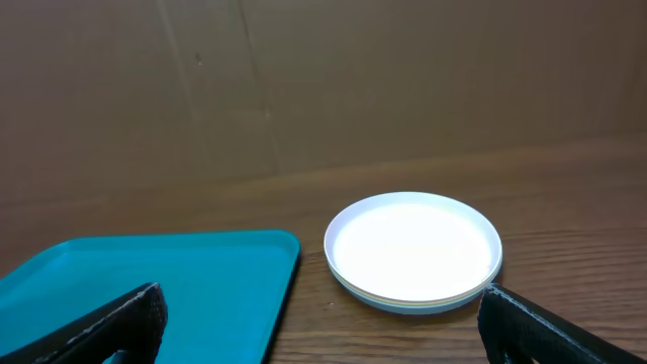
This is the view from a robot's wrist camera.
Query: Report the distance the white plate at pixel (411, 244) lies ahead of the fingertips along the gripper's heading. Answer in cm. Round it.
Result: 25 centimetres ahead.
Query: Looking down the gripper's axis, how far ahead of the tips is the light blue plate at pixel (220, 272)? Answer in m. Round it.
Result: Around 0.25 metres forward.
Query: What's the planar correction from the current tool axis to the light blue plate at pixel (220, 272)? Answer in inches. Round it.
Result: You'd move 5 inches left and 8 inches down.
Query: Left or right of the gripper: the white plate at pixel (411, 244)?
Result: It's right for the white plate at pixel (411, 244).
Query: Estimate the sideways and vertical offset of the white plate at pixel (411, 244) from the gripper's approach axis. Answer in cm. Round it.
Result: Move the gripper 10 centimetres right and 15 centimetres down.
